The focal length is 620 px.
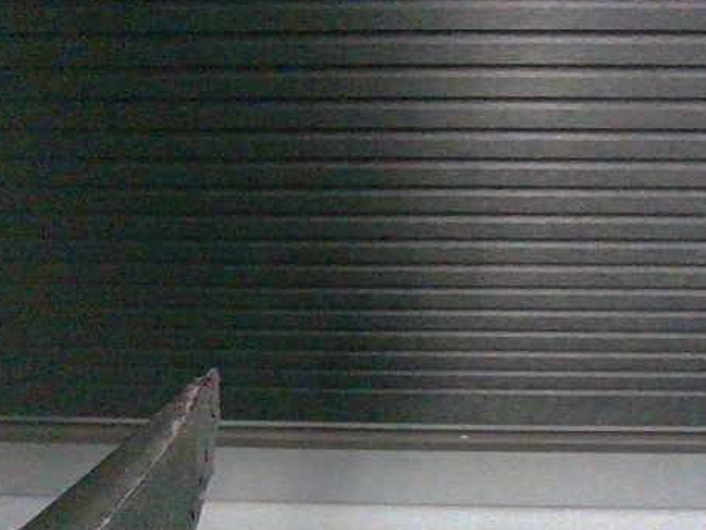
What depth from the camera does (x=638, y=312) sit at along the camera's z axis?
0.49 meters

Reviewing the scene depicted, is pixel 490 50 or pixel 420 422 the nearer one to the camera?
pixel 490 50

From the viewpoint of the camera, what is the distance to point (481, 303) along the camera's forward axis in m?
0.50

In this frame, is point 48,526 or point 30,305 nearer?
point 48,526

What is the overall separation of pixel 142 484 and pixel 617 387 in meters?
0.51

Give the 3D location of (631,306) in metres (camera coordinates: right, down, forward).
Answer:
(0.226, 0.034, 0.486)

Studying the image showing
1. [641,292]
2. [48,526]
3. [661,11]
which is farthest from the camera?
[641,292]

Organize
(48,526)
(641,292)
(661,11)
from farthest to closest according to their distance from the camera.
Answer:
(641,292) → (661,11) → (48,526)

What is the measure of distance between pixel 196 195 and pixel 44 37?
0.14m

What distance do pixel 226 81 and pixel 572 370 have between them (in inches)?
14.14

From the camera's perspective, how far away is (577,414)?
1.757ft

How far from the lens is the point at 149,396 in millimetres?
551

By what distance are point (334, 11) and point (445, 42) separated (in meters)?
0.07

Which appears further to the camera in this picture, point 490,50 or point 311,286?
point 311,286

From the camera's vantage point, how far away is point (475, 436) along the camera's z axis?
0.56 meters

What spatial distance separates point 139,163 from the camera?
1.533 feet

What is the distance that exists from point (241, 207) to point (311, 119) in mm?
90

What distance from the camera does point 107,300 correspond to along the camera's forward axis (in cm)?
52.4

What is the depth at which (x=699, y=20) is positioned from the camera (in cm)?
37.8

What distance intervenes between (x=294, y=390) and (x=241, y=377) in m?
0.05

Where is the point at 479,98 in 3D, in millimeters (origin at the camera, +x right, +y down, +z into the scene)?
(88, -116, 422)

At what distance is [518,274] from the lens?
0.48 meters

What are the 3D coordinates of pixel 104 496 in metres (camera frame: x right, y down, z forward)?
(-0.029, 0.027, 0.077)
